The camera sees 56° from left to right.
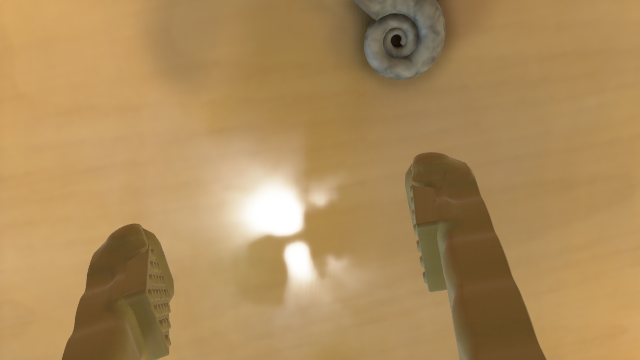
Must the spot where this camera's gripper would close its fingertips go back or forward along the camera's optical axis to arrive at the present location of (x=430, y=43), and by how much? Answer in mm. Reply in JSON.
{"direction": "forward", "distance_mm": 73}

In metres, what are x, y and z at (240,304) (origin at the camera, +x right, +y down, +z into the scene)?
(-0.039, 0.060, 0.291)

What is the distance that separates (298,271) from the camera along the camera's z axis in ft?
0.944

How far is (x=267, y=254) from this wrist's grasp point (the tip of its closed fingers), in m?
0.114

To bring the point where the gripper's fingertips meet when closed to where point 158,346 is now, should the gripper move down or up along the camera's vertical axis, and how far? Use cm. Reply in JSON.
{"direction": "down", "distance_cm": 2.4}

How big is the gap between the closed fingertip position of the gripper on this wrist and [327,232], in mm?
111

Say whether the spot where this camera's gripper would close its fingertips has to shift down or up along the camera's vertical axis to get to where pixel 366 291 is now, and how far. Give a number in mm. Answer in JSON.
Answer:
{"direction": "down", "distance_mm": 40}

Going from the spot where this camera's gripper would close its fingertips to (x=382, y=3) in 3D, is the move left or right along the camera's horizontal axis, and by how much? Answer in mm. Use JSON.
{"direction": "right", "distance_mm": 34}

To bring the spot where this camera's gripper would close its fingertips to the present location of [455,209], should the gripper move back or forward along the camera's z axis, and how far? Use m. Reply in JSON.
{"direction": "back", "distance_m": 0.034}

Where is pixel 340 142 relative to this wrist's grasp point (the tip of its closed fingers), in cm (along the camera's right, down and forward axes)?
(1.9, -3.1, 9.6)

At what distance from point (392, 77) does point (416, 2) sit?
1.24 inches

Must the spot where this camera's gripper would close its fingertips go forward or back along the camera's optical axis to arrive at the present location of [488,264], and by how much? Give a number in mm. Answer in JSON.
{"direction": "back", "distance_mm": 58}

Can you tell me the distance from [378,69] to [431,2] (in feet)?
0.110

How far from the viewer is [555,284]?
0.298 m

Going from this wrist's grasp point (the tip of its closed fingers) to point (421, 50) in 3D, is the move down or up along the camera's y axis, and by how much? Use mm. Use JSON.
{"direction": "up", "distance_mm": 68}

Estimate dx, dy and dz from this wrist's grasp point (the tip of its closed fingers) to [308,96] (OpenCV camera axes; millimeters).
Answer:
(4, -51, 89)

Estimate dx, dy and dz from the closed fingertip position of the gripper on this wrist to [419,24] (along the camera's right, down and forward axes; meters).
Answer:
(0.050, -0.078, 0.071)

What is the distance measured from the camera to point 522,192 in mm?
281

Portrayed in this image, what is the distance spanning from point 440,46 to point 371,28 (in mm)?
29

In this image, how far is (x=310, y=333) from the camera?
0.299 m
